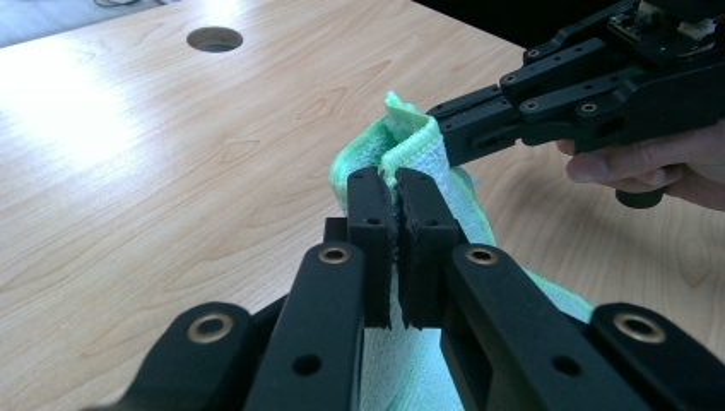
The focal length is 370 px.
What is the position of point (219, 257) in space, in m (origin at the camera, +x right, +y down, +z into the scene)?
(-0.074, 0.028, 0.195)

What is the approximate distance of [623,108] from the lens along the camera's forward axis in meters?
0.15

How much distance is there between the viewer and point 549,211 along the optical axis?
9.90 inches

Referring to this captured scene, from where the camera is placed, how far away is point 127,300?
0.17 m

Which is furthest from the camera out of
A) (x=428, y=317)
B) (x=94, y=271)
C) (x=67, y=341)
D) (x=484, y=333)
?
(x=94, y=271)

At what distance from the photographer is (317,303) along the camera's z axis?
0.205 feet

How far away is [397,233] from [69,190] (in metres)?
0.21

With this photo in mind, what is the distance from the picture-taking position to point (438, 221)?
0.08 metres

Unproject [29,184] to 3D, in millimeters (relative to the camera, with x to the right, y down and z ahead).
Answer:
(-188, -12, 209)

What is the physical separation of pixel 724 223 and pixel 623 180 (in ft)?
0.45

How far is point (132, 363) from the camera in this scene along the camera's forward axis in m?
0.16

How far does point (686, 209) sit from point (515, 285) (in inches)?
11.74

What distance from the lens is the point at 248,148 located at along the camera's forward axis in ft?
0.83

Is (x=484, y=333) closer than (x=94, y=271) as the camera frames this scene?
Yes

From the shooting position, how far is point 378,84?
0.33 meters

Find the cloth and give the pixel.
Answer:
(402, 146)

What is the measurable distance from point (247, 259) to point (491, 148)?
0.446ft

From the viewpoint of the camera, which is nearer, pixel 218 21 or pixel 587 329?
pixel 587 329
